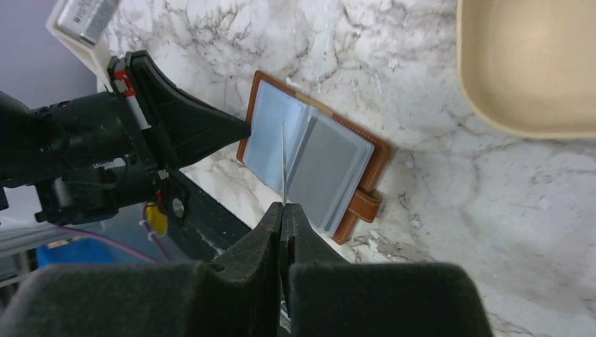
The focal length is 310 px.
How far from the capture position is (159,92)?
9.83 inches

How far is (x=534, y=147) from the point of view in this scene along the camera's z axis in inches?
6.89

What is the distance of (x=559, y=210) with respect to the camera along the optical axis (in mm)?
173

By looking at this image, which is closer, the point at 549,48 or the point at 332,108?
the point at 549,48

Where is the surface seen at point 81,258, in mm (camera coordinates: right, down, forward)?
(-506, 204, 697)

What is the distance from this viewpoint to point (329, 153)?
0.253 m

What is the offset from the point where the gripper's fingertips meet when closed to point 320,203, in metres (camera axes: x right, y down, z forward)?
(0.025, 0.011, 0.119)

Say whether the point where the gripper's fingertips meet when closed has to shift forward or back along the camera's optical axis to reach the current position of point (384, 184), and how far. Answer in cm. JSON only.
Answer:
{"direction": "forward", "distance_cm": 9.1}

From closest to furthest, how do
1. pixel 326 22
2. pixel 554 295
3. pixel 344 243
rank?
pixel 554 295 → pixel 326 22 → pixel 344 243

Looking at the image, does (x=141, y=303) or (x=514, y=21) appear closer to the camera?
(x=141, y=303)

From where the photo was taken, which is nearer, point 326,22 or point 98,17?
point 98,17

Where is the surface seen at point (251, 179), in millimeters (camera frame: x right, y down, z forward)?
(-55, 10, 344)

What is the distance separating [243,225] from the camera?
1.216ft

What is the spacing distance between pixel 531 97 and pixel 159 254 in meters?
0.562

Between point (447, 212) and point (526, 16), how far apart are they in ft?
0.411

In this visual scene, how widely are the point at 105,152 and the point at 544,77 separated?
310mm

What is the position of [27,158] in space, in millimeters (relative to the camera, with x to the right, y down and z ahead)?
(-208, -9, 229)

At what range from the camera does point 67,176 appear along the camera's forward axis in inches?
14.59

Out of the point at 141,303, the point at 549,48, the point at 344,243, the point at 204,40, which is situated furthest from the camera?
the point at 204,40

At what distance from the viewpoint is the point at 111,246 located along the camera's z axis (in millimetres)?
709

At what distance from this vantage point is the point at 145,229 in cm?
55.6

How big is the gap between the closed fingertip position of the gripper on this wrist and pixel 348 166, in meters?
0.106

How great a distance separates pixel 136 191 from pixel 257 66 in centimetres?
28.4

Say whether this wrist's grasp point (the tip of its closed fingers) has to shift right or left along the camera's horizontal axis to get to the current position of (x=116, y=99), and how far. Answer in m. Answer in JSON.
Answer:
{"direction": "left", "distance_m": 0.132}

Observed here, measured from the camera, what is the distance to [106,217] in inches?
16.37

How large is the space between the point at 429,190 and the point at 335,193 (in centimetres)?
7.4

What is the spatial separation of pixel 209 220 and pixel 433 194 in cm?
30.4
